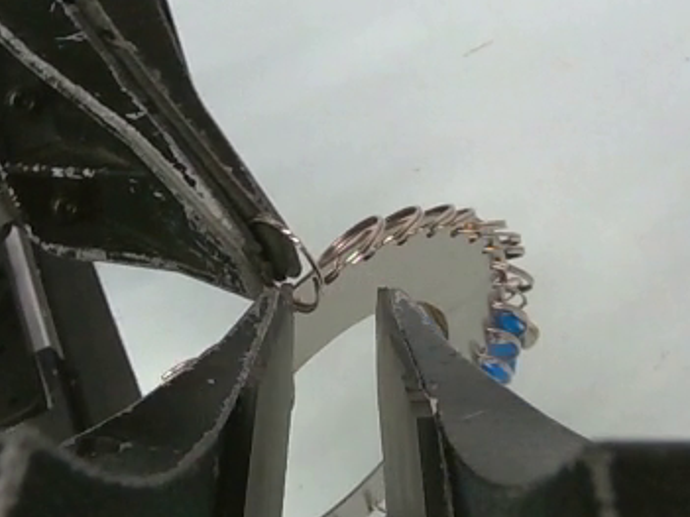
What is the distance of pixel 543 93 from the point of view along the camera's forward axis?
0.53 metres

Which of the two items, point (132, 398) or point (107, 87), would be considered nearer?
point (107, 87)

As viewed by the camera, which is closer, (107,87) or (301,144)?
(107,87)

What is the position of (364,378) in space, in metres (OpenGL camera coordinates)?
(0.011, -0.066, -0.429)

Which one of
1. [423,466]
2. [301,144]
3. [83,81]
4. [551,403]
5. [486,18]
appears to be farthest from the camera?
[486,18]

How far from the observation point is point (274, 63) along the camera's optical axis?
0.60m

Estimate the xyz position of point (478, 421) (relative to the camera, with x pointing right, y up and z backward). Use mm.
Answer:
(15, -18, -85)

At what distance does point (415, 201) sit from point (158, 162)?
0.34 meters

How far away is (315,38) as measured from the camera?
1.985 feet

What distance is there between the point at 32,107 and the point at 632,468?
0.19 metres

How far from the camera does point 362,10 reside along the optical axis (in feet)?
2.02

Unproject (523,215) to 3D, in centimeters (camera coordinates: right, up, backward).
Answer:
(11.0, 2.7, -47.3)

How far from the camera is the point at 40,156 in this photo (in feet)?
0.63

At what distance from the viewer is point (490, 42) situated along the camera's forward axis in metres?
0.57

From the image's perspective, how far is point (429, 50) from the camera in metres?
0.58

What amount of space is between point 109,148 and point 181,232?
0.090ft

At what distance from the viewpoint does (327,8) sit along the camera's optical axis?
625 millimetres

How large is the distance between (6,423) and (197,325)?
0.12m

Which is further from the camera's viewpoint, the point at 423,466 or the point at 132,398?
the point at 132,398

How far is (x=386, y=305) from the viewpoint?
5.29 inches

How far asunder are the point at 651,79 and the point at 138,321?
0.38 m

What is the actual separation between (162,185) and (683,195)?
0.38 metres

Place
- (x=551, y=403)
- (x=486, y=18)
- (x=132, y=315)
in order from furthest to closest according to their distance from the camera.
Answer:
(x=486, y=18) → (x=132, y=315) → (x=551, y=403)
